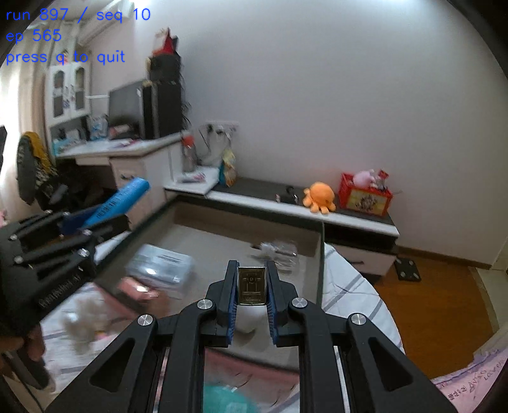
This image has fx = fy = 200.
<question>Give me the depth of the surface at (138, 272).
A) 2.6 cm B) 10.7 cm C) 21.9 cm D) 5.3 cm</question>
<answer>C</answer>
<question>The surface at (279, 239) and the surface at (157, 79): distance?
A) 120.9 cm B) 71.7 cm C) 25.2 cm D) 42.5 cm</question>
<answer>A</answer>
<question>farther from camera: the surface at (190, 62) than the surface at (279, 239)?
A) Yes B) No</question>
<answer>A</answer>
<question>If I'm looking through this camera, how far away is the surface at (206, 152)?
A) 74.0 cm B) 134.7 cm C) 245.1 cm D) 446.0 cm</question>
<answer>B</answer>
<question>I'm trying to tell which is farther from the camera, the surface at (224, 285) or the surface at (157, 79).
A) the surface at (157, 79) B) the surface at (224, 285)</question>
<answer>A</answer>
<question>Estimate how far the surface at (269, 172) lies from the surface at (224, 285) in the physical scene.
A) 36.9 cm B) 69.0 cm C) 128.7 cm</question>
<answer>C</answer>
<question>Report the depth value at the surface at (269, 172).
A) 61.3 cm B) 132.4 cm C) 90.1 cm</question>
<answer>B</answer>
